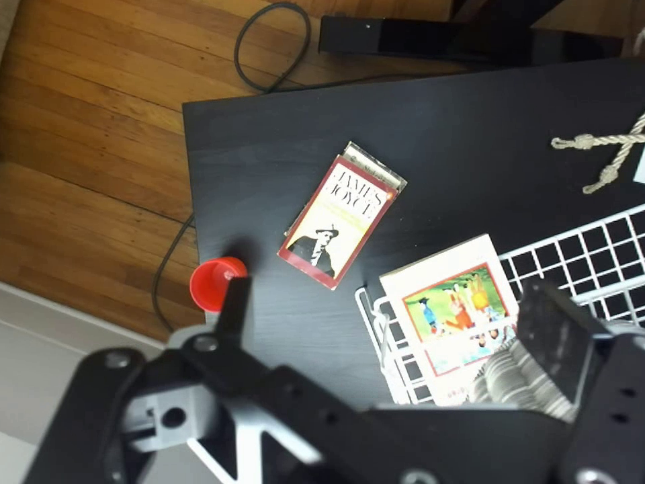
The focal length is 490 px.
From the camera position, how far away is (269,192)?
779mm

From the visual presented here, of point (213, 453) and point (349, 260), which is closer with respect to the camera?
point (213, 453)

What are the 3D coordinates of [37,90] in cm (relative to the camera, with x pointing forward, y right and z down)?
(120.8, -72.4, -38.5)

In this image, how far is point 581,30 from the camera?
114.8 centimetres

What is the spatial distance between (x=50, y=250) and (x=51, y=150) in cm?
26.2

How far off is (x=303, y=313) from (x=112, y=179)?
722mm

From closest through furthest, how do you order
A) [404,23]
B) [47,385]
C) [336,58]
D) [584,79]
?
[584,79] < [47,385] < [404,23] < [336,58]

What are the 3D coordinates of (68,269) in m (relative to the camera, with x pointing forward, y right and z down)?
(1.274, -0.679, 0.073)

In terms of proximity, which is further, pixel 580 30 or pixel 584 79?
pixel 580 30

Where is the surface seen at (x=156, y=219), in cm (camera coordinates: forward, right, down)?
(124.9, -43.0, -5.8)

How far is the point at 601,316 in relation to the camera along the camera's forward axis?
786 millimetres

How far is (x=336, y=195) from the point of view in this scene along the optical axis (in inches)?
29.47

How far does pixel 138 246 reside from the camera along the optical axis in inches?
49.58

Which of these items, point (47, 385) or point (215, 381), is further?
point (47, 385)

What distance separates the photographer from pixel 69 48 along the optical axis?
1192mm

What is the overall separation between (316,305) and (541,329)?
0.665m

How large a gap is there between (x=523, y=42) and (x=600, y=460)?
1113mm

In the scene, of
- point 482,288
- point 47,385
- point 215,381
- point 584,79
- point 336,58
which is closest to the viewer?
point 215,381

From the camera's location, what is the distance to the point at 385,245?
2.581 ft

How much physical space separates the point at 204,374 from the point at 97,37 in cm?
131.9

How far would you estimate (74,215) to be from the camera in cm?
125.2

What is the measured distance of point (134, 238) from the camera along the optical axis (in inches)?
49.48

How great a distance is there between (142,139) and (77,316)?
0.500 meters
